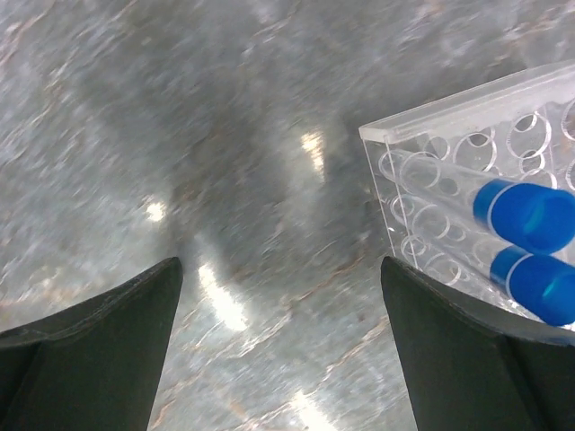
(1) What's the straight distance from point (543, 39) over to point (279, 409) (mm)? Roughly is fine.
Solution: 203 mm
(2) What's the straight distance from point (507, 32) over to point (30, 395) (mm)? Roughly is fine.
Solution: 187 mm
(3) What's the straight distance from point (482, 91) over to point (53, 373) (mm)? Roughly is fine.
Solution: 169 mm
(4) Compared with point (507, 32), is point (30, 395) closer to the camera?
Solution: yep
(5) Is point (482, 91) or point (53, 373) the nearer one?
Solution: point (53, 373)
